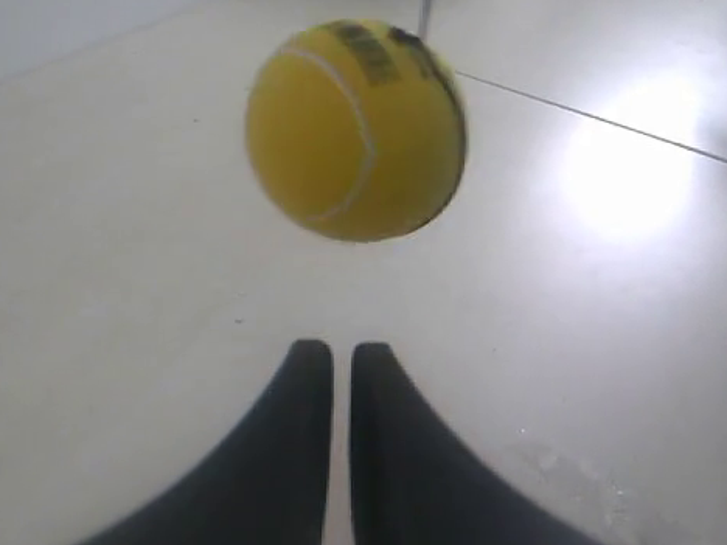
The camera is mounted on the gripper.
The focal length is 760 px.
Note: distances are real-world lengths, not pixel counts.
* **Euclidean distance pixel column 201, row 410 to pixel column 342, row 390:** 34.8 cm
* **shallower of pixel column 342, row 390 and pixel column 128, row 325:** pixel column 342, row 390
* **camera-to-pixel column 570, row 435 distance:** 46.5 cm
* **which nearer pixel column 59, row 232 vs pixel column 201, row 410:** pixel column 201, row 410
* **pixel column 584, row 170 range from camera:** 73.1 cm
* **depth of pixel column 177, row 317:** 49.7 cm
